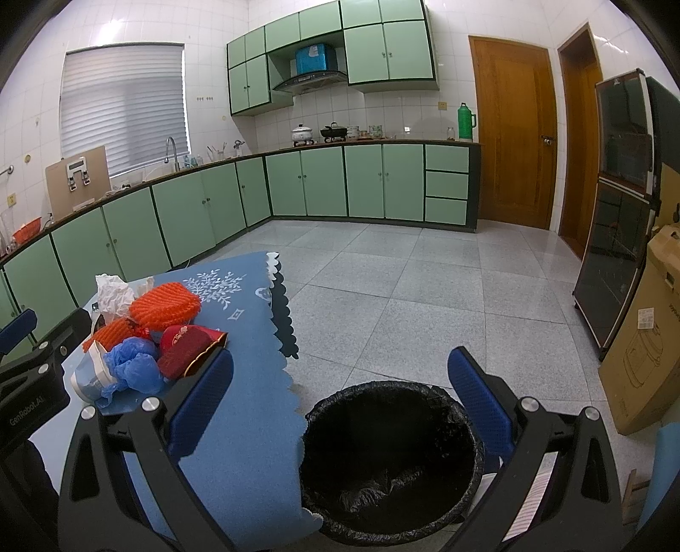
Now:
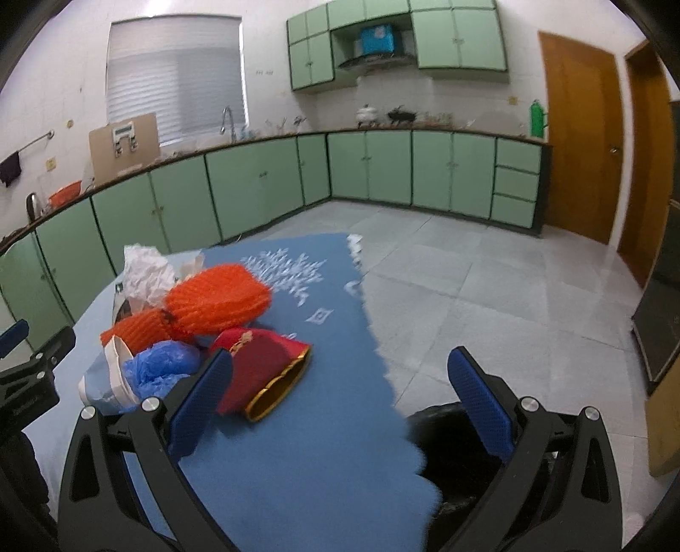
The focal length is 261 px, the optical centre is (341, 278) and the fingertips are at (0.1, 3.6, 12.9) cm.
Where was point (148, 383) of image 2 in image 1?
[121, 364]
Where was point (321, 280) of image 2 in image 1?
[240, 290]
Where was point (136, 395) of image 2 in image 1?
[113, 376]
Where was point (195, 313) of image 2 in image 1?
[149, 315]
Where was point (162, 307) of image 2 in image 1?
[127, 316]
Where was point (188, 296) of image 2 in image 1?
[144, 305]
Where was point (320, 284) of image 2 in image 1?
[239, 292]
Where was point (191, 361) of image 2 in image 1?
[150, 349]
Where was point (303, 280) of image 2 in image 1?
[228, 291]
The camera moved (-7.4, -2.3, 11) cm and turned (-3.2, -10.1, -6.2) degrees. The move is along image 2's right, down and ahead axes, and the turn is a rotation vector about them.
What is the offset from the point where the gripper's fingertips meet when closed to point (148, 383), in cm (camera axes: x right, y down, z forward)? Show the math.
In image 1: (121, 364)
Lens distortion: too large to triangulate
Depth by eye ≈ 14.9 cm
Right of the camera ≈ -15.0 cm
Down from the camera ≈ 8.2 cm
Offset = (right, down, depth) - fingertips = (-15.0, 8.2, 14.9) - (0.1, 3.6, 12.9) = (-15.1, 4.6, 2.0) cm
Is that point where the fingertips would close? no
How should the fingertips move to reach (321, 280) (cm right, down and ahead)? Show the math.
In image 1: (240, 290)
Lens distortion: too large to triangulate
Depth by eye ≈ 37.7 cm
Right of the camera = (x - centre x) · depth / focal length = (321 - 341) · 37.7 / 261 = -2.9 cm
Down from the camera = (y - centre y) · depth / focal length = (280 - 278) · 37.7 / 261 = 0.3 cm
Offset = (right, down, depth) - fingertips = (-2.9, 0.3, 37.7) - (0.1, 3.6, 12.9) = (-3.0, -3.3, 24.8) cm
Is that point where the fingertips would close? no
